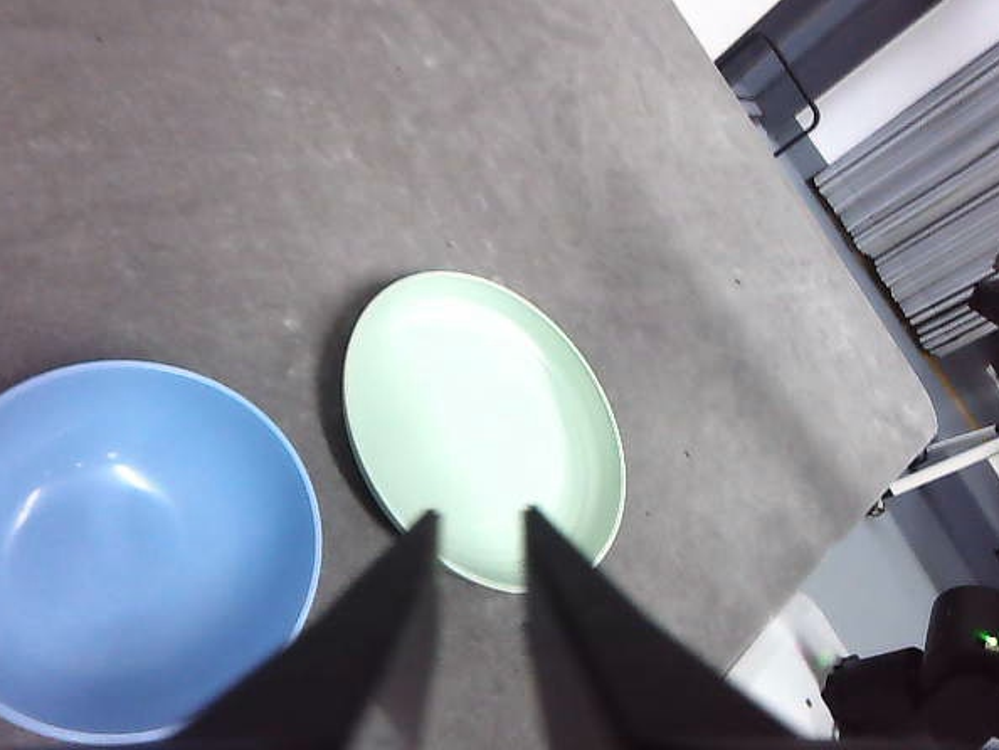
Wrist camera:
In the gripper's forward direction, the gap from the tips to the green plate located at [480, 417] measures 31.2 centimeters.
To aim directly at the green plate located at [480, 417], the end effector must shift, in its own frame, down.
